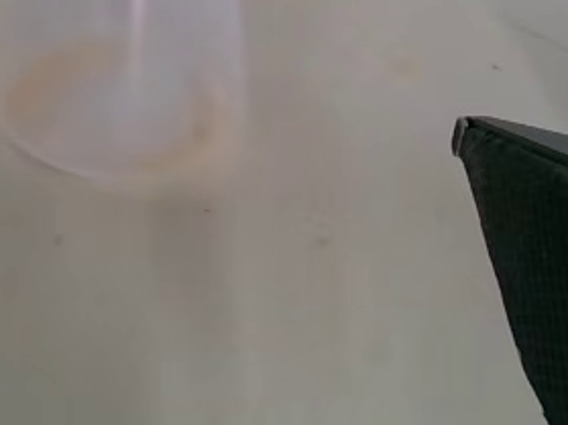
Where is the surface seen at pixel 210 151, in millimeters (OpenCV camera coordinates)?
(-23, -19, 250)

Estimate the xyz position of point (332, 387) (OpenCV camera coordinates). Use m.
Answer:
(0.011, 0.041, 0.202)

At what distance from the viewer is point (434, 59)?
1.026ft

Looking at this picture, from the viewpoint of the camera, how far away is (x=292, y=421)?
0.193 m

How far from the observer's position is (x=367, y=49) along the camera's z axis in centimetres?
30.7

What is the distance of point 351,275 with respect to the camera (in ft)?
0.750

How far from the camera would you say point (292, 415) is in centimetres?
19.4

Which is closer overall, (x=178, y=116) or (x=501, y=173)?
(x=501, y=173)

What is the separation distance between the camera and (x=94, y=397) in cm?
18.6

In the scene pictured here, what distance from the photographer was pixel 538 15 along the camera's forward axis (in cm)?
35.1

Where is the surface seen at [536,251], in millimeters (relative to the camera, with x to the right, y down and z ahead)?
(26, 4, 90)

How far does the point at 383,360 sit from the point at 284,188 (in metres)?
0.062

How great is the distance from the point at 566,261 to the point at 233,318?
0.442 ft

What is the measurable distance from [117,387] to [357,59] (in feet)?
0.532

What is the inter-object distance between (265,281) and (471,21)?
0.560 ft

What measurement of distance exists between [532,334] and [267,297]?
0.130m

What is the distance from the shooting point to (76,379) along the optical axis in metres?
0.188

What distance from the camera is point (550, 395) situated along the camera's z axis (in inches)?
3.51

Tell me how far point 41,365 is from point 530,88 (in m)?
0.210
